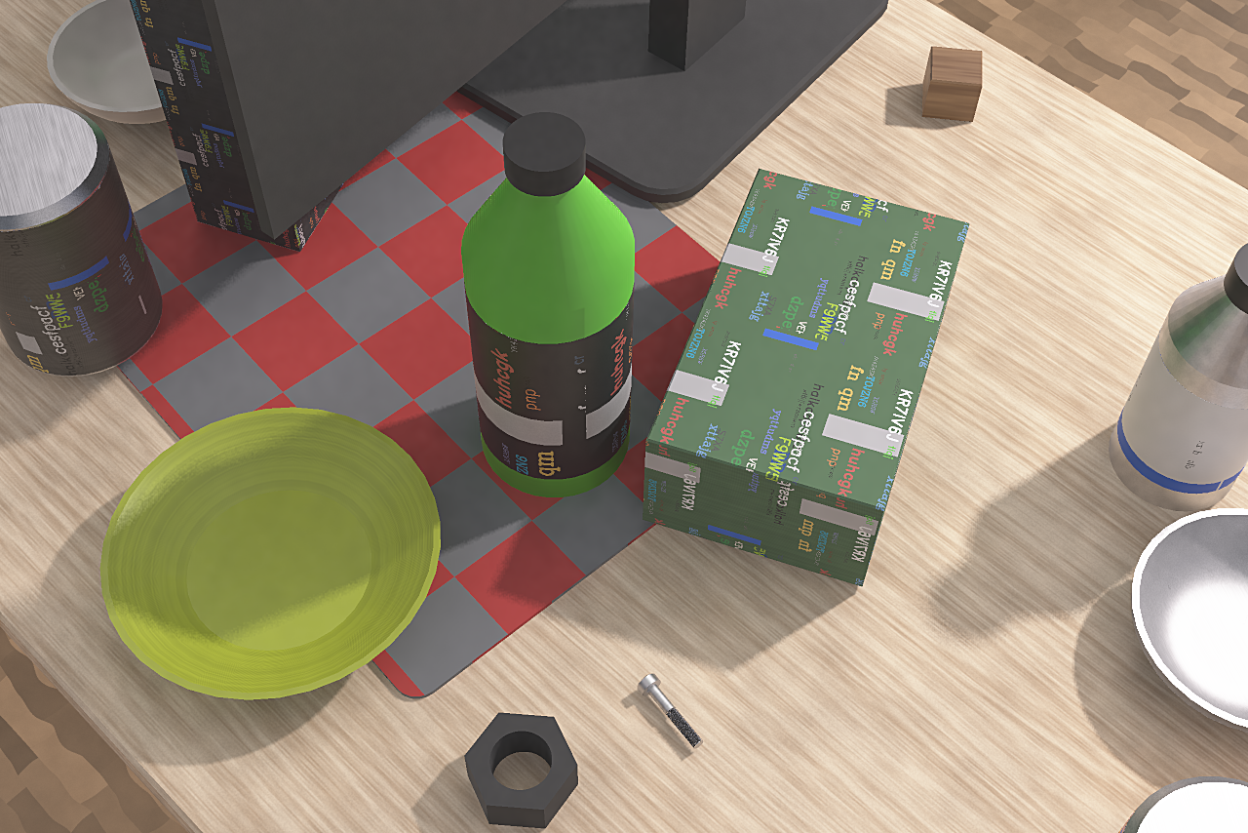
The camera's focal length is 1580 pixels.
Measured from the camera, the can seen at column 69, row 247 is 67.3 cm away.
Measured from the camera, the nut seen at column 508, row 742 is 63.0 cm away.
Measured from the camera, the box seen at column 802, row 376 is 66.9 cm away.
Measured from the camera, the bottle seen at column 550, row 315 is 60.1 cm away.
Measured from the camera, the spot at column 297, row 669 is 64.2 cm away.
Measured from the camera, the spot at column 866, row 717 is 65.1 cm away.
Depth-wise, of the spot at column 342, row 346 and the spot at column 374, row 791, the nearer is the spot at column 374, row 791.
